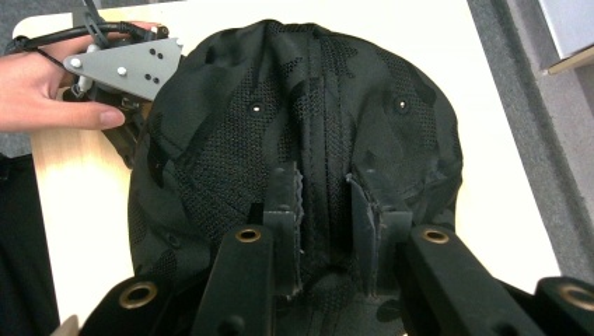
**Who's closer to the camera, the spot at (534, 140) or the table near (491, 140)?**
table near (491, 140)

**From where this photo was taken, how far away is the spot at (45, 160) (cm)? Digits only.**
32.4

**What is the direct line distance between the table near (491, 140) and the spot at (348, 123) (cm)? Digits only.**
41.0

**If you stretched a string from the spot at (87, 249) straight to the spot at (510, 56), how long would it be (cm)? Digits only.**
147.2

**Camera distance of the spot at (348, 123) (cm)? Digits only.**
12.1

